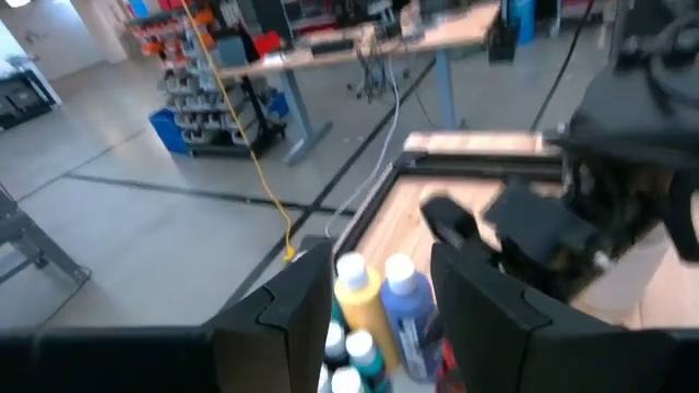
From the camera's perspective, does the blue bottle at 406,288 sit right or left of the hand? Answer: Right
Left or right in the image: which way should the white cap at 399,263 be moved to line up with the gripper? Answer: Left
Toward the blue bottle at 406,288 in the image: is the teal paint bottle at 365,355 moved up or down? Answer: Up
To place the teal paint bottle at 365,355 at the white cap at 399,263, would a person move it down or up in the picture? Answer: Up
